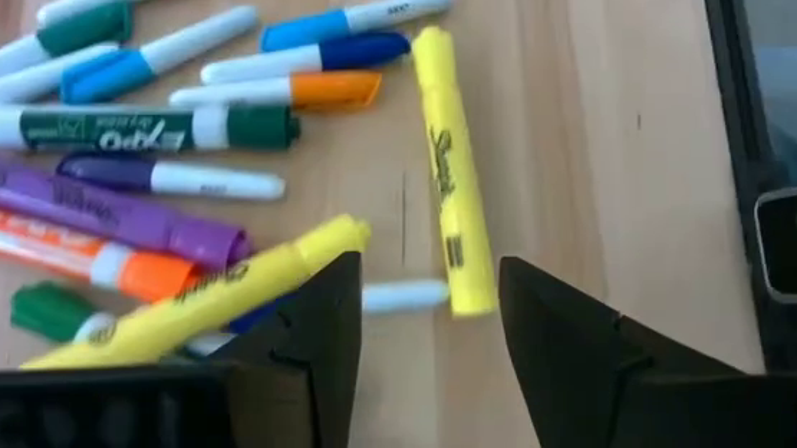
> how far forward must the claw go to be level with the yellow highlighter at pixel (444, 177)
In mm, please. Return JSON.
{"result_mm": 79}
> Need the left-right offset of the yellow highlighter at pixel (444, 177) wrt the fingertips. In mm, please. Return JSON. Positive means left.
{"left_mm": -9}
